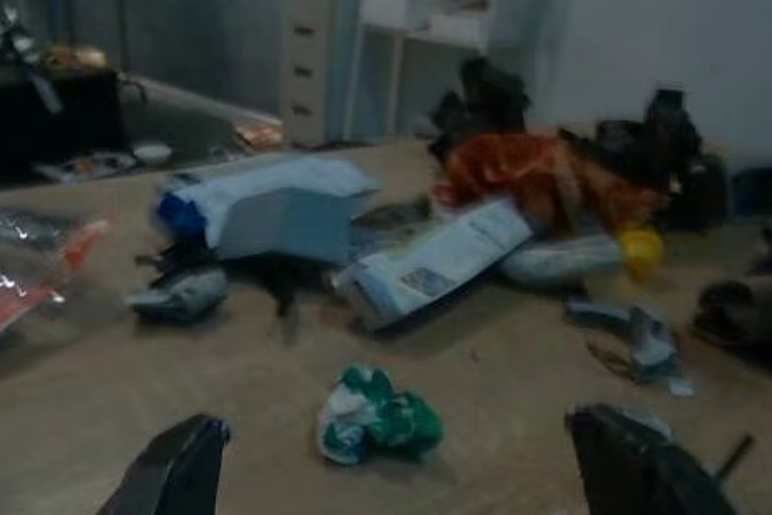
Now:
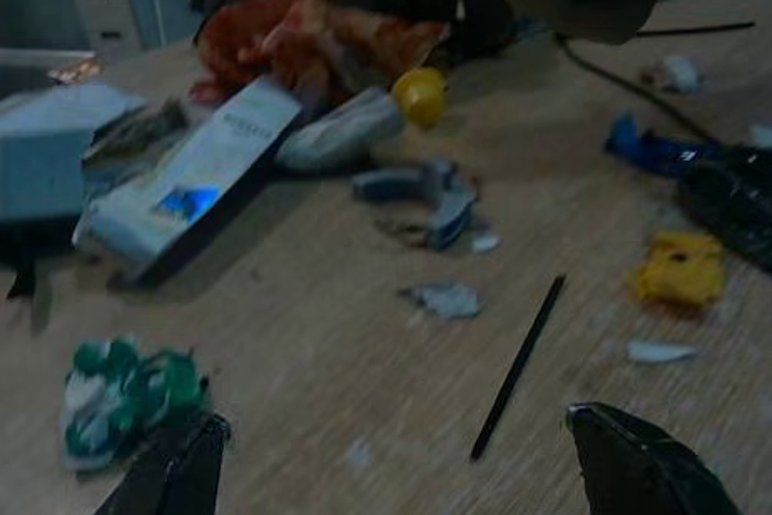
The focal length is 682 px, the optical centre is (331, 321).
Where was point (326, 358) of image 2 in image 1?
[535, 439]
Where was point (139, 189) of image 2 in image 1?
[392, 260]
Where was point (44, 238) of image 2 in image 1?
[296, 273]
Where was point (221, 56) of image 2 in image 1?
[467, 170]
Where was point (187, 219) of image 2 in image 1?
[431, 295]
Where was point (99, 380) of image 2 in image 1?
[361, 397]
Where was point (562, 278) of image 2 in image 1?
[751, 438]
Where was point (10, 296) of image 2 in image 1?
[268, 311]
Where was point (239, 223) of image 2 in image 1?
[460, 309]
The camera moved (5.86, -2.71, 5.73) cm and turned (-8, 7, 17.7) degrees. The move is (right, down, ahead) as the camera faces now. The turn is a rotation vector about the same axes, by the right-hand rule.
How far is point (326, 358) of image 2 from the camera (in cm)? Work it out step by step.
In image 1: (535, 439)
Lens distortion: small
With the camera's turn undone = (535, 439) rotated by (8, -7, -17.7) degrees = (457, 290)
Shift in x = 457 - 326 = 131 px
Pixels from centre = 457 - 331 = 126 px
Depth = (focal length * move right - pixels from centre * move ahead) / shift = (682 * 5.86 - 126 * 5.73) / 131 = (3996.52 - 721.98) / 131 = 3274.54 / 131 = 25.0 cm
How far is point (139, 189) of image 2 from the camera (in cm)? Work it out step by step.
In image 1: (392, 260)
Lens distortion: small
With the camera's turn undone = (392, 260) rotated by (8, -7, -17.7) degrees = (273, 161)
Shift in x = 273 - 139 = 134 px
Pixels from centre = 273 - 331 = -58 px
Depth = (focal length * move right - pixels from centre * move ahead) / shift = (682 * 5.86 - (-58) * 5.73) / 134 = (3996.52 - (-332.34)) / 134 = 4328.86 / 134 = 32.3 cm
